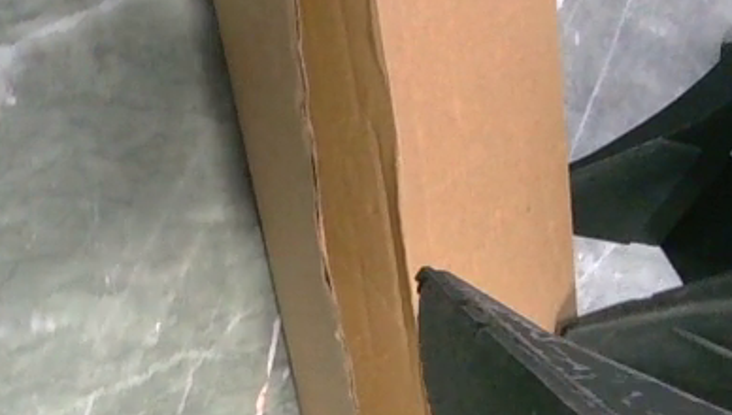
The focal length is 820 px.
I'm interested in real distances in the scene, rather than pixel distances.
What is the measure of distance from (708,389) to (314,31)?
19.4cm

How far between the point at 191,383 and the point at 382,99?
10.1 centimetres

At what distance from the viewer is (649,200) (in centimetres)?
35.5

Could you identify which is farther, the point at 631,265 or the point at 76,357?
the point at 631,265

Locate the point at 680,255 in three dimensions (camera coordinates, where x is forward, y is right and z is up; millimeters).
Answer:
(365, 128, -20)

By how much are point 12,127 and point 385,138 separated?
8.8cm

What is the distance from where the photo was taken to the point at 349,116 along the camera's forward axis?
200 mm

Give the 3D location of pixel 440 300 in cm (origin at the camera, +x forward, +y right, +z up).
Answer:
(13.7, 1.1, -1.5)

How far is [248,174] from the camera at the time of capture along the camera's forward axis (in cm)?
23.7

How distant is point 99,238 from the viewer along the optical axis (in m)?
0.20

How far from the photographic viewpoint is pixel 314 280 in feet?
0.75

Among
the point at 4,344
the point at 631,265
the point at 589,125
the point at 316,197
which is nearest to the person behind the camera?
the point at 4,344

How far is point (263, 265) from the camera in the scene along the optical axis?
0.816 ft

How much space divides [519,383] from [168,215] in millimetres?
135

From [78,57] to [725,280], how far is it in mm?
214

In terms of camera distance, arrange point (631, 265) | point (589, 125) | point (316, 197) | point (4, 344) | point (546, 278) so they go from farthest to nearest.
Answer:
point (631, 265) > point (589, 125) > point (546, 278) > point (316, 197) > point (4, 344)

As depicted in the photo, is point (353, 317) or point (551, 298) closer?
point (353, 317)

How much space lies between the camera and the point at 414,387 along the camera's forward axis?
22.6 cm

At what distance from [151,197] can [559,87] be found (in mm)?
134

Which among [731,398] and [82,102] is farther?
[731,398]

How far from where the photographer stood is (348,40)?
19.3 centimetres

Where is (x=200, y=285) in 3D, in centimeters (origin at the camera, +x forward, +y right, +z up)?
(22.9, -4.7, -2.2)

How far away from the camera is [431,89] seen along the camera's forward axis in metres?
0.21
